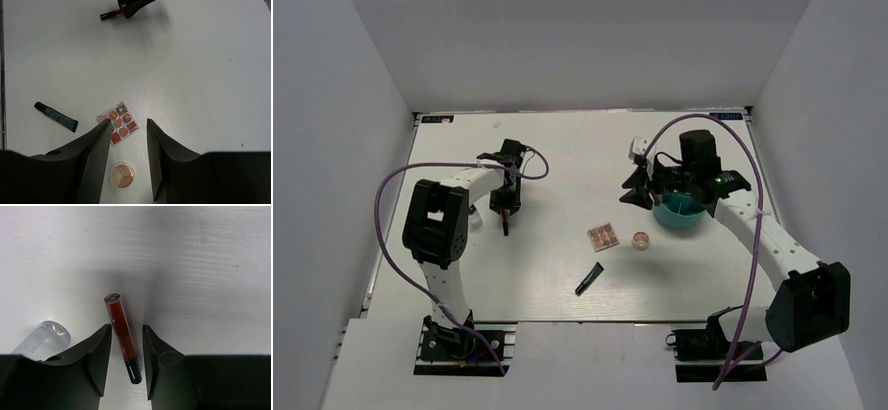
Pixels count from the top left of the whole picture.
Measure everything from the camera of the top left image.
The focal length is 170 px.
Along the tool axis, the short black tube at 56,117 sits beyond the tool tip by 11 centimeters.
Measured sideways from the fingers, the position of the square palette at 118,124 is 3 centimeters left.
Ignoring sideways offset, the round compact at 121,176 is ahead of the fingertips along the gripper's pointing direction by 1 centimeter.
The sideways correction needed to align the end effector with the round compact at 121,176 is 2 centimeters left.
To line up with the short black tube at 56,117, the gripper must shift left.
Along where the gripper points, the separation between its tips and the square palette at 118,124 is 11 centimeters.
